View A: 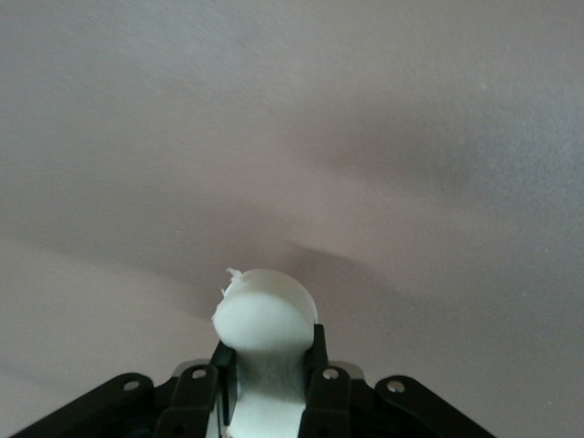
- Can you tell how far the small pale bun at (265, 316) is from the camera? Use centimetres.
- 13.6 centimetres
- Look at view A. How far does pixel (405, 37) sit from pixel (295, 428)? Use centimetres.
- 16.2 centimetres
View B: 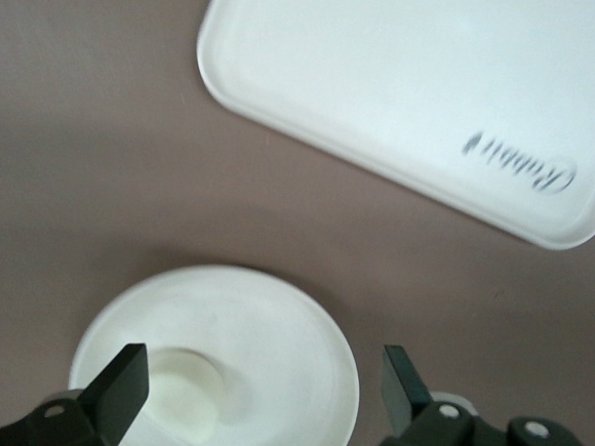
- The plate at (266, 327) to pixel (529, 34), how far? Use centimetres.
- 26.9 centimetres
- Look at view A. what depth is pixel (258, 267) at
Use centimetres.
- 19.7 centimetres
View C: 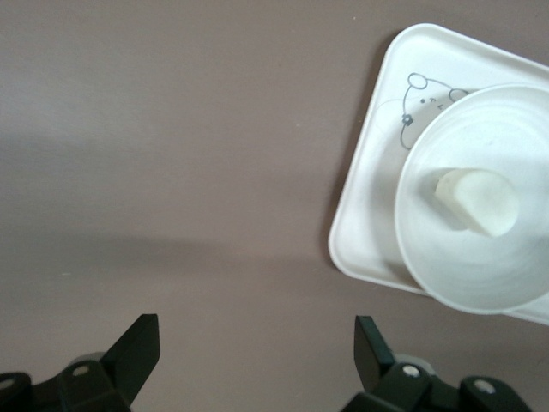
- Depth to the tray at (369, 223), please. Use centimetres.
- 29.8 centimetres
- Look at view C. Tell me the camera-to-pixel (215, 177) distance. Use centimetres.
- 27.9 centimetres
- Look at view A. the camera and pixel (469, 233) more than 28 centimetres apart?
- no
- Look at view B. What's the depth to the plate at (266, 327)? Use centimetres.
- 29.0 centimetres
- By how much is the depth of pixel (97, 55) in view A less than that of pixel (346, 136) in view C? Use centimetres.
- 11.3 centimetres
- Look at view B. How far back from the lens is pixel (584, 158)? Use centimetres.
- 28.3 centimetres
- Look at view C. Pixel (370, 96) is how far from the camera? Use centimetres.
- 28.3 centimetres
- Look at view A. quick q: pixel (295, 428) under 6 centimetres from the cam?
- no
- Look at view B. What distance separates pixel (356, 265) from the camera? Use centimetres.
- 29.0 centimetres
